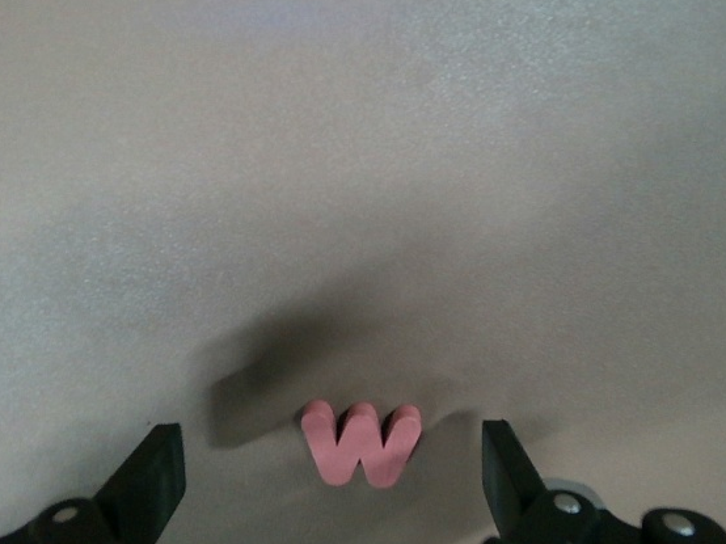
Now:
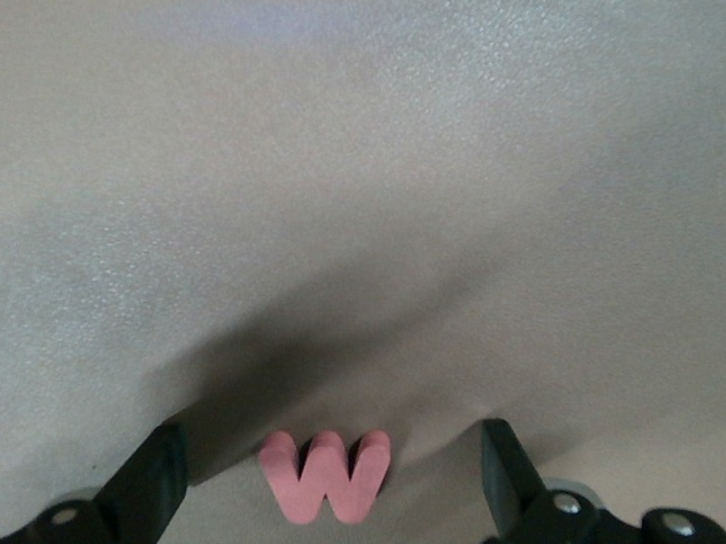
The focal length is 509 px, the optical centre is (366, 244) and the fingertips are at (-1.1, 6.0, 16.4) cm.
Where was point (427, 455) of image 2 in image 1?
[451, 429]
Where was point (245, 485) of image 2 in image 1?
[285, 448]
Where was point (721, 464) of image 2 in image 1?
[720, 455]
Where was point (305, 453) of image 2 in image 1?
[343, 421]
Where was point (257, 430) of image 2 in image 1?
[295, 401]
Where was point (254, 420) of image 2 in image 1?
[288, 393]
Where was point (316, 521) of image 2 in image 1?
[350, 483]
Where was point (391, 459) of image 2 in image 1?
[421, 431]
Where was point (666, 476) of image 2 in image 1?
[666, 464]
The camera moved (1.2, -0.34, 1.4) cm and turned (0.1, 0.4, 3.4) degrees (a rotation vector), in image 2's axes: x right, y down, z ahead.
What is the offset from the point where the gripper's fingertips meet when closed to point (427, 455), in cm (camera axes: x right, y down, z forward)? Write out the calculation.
Match in image 1: (451, 429)
Lens distortion: small
Without the rotation = (451, 429) rotated by (-0.1, -0.4, -3.4) degrees = (458, 425)
Parallax in x = 458 - 427 = 31 px
Pixels from centre = 458 - 366 = 92 px
Depth = (focal length × move right - pixels from centre × move ahead) / parallax = (509 × 1.2 - 92 × 1.4) / 31 = (610.8 - 128.8) / 31 = 482 / 31 = 15.5 cm
Right of the camera = (x - centre x) × depth / focal length = (427 - 366) × 15.5 / 509 = 1.9 cm
Down from the camera = (y - centre y) × depth / focal length = (455 - 244) × 15.5 / 509 = 6.4 cm
From the fingertips = (right, down, depth) - fingertips = (1.9, 6.4, 15.5) - (-1.1, 6.0, 16.4) = (3.0, 0.4, -0.9) cm
Between the fingers? maybe
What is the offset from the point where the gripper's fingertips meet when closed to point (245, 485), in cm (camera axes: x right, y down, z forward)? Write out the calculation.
Match in image 1: (285, 448)
Lens distortion: small
Without the rotation = (285, 448) rotated by (-0.1, -0.4, -3.4) degrees = (294, 454)
Parallax in x = 294 - 245 = 49 px
Pixels from centre = 294 - 366 = -72 px
Depth = (focal length × move right - pixels from centre × move ahead) / parallax = (509 × 1.2 - (-72) × 1.4) / 49 = (610.8 - (-100.8)) / 49 = 711.6 / 49 = 14.5 cm
Right of the camera = (x - centre x) × depth / focal length = (245 - 366) × 14.5 / 509 = -3.4 cm
Down from the camera = (y - centre y) × depth / focal length = (485 - 244) × 14.5 / 509 = 6.9 cm
From the fingertips = (right, down, depth) - fingertips = (-3.4, 6.9, 14.5) - (-1.1, 6.0, 16.4) = (-2.3, 0.9, -1.9) cm
Between the fingers? maybe
